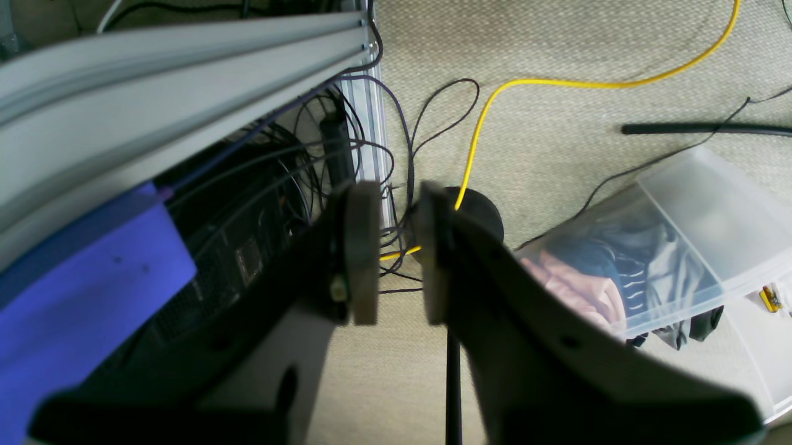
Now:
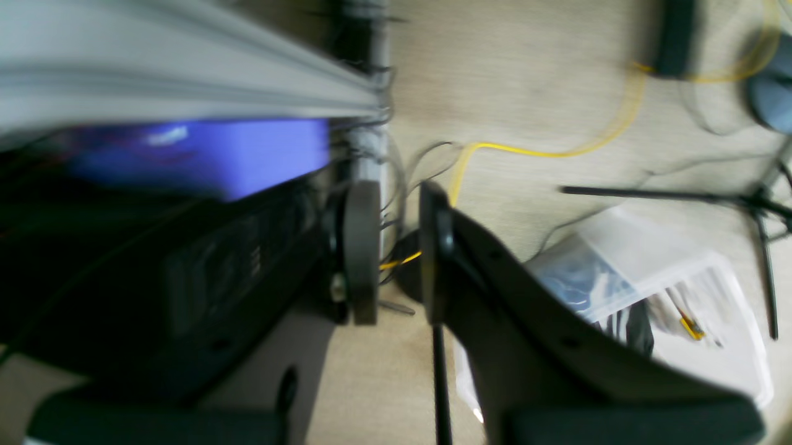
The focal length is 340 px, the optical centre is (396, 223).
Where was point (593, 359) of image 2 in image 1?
on the gripper
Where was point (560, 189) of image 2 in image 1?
[619, 129]
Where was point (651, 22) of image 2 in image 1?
out of view
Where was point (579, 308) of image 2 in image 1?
[633, 280]
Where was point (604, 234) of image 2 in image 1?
[675, 184]
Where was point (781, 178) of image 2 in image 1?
out of view
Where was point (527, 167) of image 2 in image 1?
[574, 102]
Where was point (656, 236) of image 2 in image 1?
[756, 198]
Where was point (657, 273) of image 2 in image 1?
[755, 263]
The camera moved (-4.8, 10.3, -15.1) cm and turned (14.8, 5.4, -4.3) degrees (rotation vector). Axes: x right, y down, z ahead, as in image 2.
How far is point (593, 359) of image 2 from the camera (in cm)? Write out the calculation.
Match in image 1: it moves with the camera, so can't triangulate
Depth by eye ≈ 5.4 cm
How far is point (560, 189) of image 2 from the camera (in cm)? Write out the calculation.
Match in image 1: (619, 129)
Lens distortion: small
Corrected for the turn = (619, 129) rotated by (-14.8, -5.4, 4.3) degrees = (573, 236)
Disparity in y = 236 − 189 = 47 px
Pixels from centre = 236 − 223 = 13 px
Depth = (focal length × move down − pixels from centre × move ahead) ÷ disparity = (340 × 10.3 − 13 × (-15.1)) ÷ 47 = (3502 − (-196.3)) ÷ 47 = 3698.3 ÷ 47 = 78.7 cm
